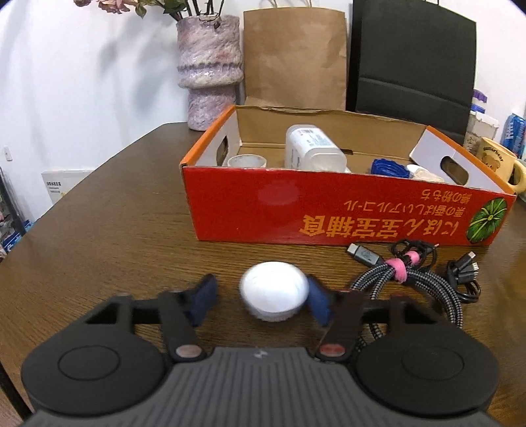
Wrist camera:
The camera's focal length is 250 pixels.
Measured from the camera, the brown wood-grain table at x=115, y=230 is 0.217 meters away.
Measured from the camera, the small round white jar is 0.133 meters away.
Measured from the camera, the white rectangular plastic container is 0.207 meters away.
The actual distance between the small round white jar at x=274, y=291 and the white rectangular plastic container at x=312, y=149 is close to 0.130 meters.
